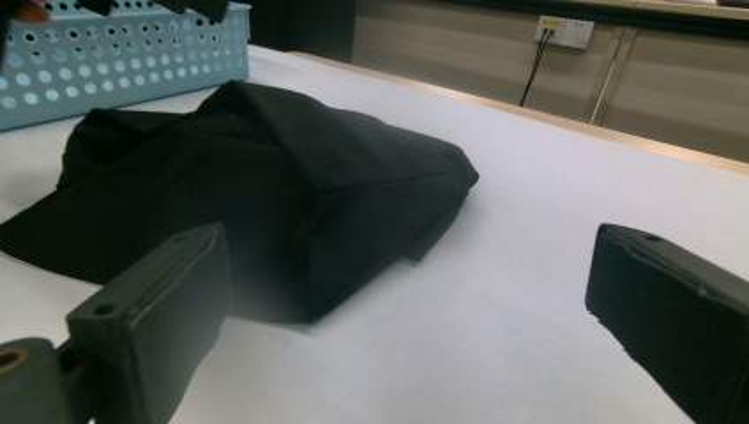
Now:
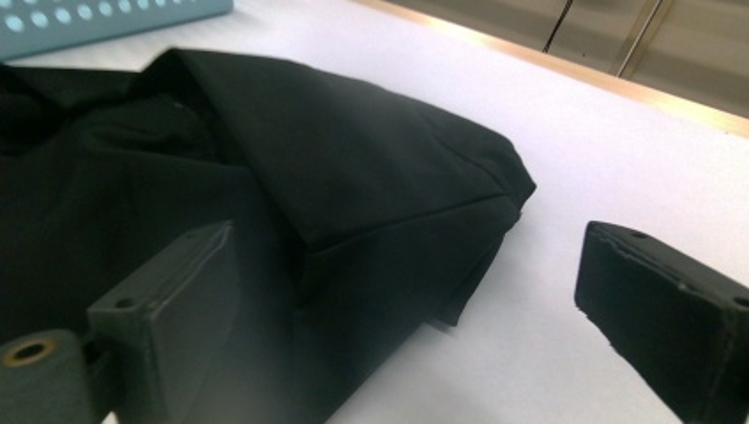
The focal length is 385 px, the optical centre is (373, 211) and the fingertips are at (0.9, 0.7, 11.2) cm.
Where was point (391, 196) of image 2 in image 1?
[372, 171]
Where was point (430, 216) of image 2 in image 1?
[398, 182]
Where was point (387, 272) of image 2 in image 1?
[369, 217]
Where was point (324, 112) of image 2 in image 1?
[327, 121]
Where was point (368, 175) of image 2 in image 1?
[357, 158]
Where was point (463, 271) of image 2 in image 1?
[424, 220]
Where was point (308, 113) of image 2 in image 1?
[316, 122]
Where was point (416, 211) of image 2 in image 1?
[388, 179]
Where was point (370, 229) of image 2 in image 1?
[358, 186]
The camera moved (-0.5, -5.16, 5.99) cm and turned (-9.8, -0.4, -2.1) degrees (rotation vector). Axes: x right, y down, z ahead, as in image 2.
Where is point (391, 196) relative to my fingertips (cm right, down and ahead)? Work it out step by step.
Same point in image 1: (372, 171)
Lens distortion: small
With the camera's turn undone = (372, 171) rotated by (9.8, 0.4, 2.1) degrees = (377, 103)
Disparity in y = 103 - 196 = -93 px
Pixels from centre = 103 - 211 = -108 px
Depth = (focal length × move down - pixels from centre × move ahead) / disparity = (385 × (-5.16) - (-108) × 5.99) / (-93) = (-1986.6 - (-646.92)) / (-93) = -1339.68 / (-93) = 14.4 cm
Right of the camera = (x - centre x) × depth / focal length = (391 - 373) × 14.4 / 385 = 0.7 cm
Down from the camera = (y - centre y) × depth / focal length = (196 - 211) × 14.4 / 385 = -0.6 cm
Offset = (right, down, depth) - fingertips = (0.7, -0.6, 14.4) - (0.9, 0.7, 11.2) = (-0.2, -1.3, 3.2) cm
Is that point where the fingertips would close? no
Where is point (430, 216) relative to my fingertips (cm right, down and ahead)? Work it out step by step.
Same point in image 1: (398, 182)
Lens distortion: small
With the camera's turn undone = (398, 182) rotated by (9.8, 0.4, 2.1) degrees = (404, 115)
Disparity in y = 115 - 216 = -101 px
Pixels from centre = 115 - 211 = -96 px
Depth = (focal length × move down - pixels from centre × move ahead) / disparity = (385 × (-5.16) - (-96) × 5.99) / (-101) = (-1986.6 - (-575.04)) / (-101) = -1411.56 / (-101) = 14.0 cm
Right of the camera = (x - centre x) × depth / focal length = (430 - 373) × 14.0 / 385 = 2.1 cm
Down from the camera = (y - centre y) × depth / focal length = (216 - 211) × 14.0 / 385 = 0.2 cm
Offset = (right, down, depth) - fingertips = (2.1, 0.2, 14.0) - (0.9, 0.7, 11.2) = (1.2, -0.5, 2.8) cm
Is that point where the fingertips would close? no
